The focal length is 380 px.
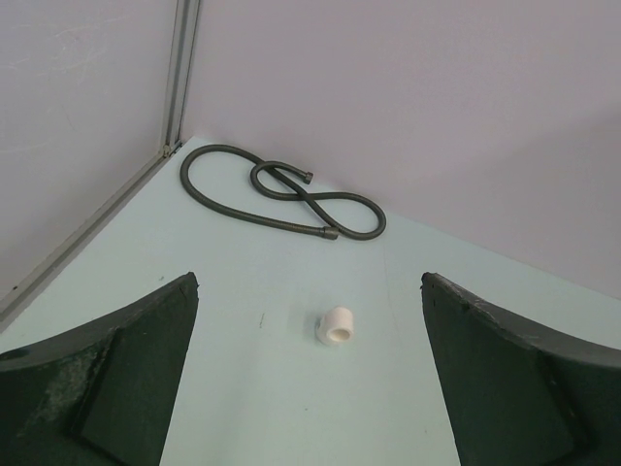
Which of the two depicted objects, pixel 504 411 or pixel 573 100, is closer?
pixel 504 411

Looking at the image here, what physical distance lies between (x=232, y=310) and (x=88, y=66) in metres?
0.336

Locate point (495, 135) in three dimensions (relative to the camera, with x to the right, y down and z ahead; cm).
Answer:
(33.0, -18.3, 68.5)

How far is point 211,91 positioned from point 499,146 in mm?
545

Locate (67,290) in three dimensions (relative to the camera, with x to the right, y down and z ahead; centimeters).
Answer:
(-27.5, 6.1, 42.0)

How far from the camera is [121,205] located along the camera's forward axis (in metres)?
0.582

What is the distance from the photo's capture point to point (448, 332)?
0.119 meters

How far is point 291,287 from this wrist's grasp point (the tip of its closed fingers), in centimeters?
40.1

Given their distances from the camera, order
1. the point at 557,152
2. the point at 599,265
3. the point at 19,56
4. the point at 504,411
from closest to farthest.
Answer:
the point at 504,411 < the point at 19,56 < the point at 557,152 < the point at 599,265

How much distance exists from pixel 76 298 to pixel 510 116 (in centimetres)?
71.5

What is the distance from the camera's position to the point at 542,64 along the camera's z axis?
1.994 ft

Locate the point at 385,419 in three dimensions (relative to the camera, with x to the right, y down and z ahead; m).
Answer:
(0.084, 0.215, 0.441)

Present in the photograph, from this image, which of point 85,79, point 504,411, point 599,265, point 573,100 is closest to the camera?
point 504,411

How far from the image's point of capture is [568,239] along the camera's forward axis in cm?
79.6

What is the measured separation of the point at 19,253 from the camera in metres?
0.432

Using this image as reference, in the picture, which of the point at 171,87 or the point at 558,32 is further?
the point at 171,87

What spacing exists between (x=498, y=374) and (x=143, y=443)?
9.3cm

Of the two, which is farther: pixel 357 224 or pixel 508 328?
pixel 357 224

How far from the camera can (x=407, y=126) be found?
0.699m

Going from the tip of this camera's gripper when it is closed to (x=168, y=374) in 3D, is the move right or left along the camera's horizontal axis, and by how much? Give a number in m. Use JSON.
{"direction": "left", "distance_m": 0.044}

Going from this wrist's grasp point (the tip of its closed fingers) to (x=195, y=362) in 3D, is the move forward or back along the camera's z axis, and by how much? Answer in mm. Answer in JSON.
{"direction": "forward", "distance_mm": 262}

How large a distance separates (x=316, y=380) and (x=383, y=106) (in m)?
0.483

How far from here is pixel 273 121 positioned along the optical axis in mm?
728

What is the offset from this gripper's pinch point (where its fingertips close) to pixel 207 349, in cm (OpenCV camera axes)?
(-11.9, 11.1, 27.8)

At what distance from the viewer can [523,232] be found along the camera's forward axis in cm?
79.8

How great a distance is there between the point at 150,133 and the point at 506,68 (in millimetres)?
618

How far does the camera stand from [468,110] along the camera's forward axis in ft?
2.184
